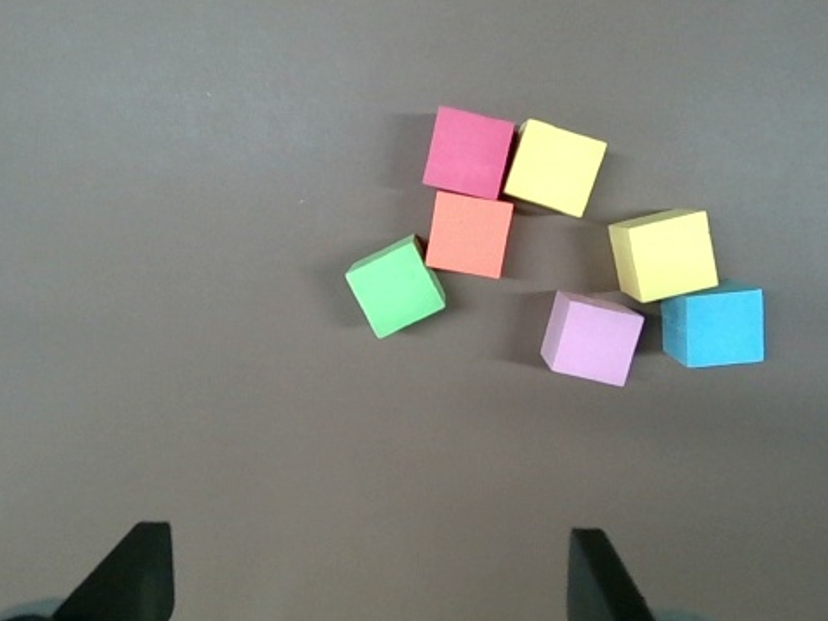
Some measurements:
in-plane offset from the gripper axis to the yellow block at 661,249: 201mm right, then 76mm up
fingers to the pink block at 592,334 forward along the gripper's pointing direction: 375mm
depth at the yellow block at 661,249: 521mm
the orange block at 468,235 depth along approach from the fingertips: 371mm
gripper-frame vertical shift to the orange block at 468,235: 87mm up
